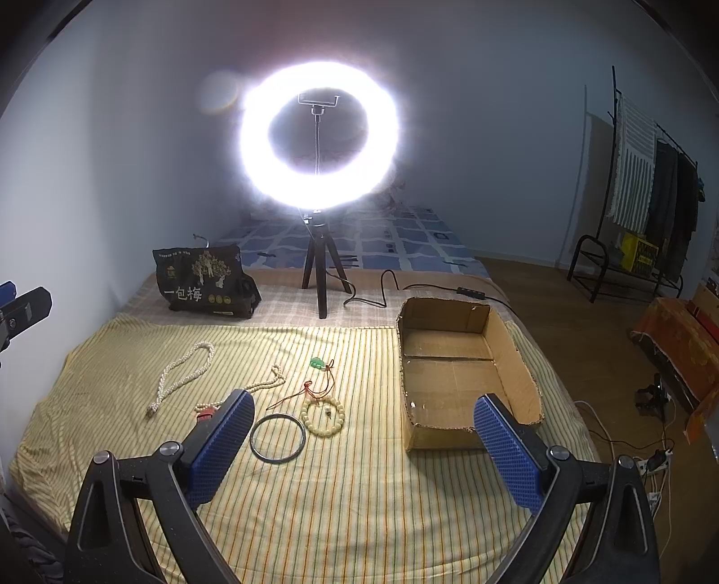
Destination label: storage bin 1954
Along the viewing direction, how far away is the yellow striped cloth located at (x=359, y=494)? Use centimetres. 24.8 centimetres from the camera.
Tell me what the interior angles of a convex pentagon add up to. The interior angles of a convex pentagon add up to 540 degrees.
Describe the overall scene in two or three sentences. A bed covered with patterned cloths holds several pieces of jewelry, a dark printed bag and an empty cardboard box. A lit ring light on a tripod stands toward the back, and a clothes rack is by the wall on the right. The two blue-padded jaws of a gripper reach in from the bottom.
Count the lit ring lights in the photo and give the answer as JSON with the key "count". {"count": 1}
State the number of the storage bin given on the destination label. The storage bin number is 1954.
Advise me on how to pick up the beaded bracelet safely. Grip it gently by the beads and lift it slowly so the string isn't strained.
